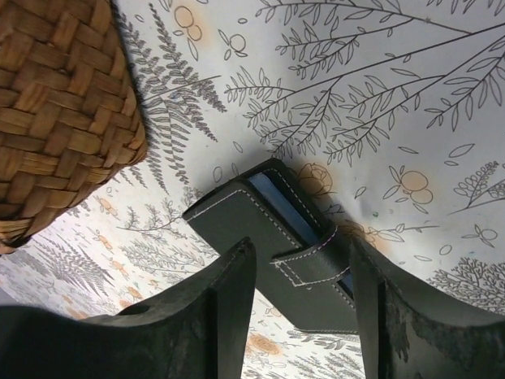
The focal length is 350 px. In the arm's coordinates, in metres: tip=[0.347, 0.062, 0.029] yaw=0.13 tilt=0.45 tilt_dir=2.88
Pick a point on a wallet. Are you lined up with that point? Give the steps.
Wallet: pixel (259, 207)
Going straight down, the gripper lands at: (312, 225)
Gap right in the image ≈ -0.022 m
Gap up in the image ≈ 0.009 m
Image right, in the arm's axes = (cos(yaw), sin(yaw)) = (cos(0.13), sin(0.13)) = (0.992, 0.130)
Image up, in the arm's axes = (-sin(yaw), cos(yaw)) = (-0.130, 0.992)
Move = gap right × image right + gap up × image up = -0.022 × (0.992, 0.130) + 0.009 × (-0.130, 0.992) = (-0.023, 0.006) m
Goal = tip + move = (0.347, 0.062) + (-0.023, 0.006) = (0.324, 0.068) m
Length of the move = √((-0.023)² + 0.006²) = 0.024 m
Lined up (within 0.02 m)? 0.024 ≥ 0.02, so no
